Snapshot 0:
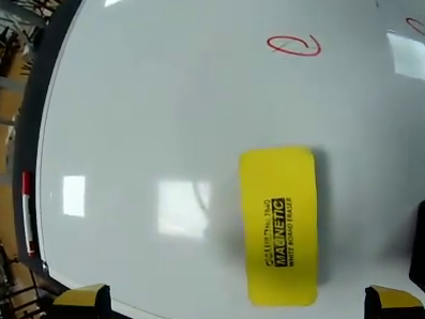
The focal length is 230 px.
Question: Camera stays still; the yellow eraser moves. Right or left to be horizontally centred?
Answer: left

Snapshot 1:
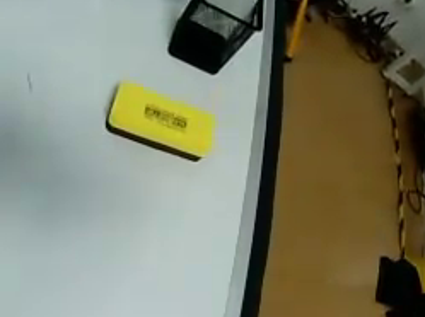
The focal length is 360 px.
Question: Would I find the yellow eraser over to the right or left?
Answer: left

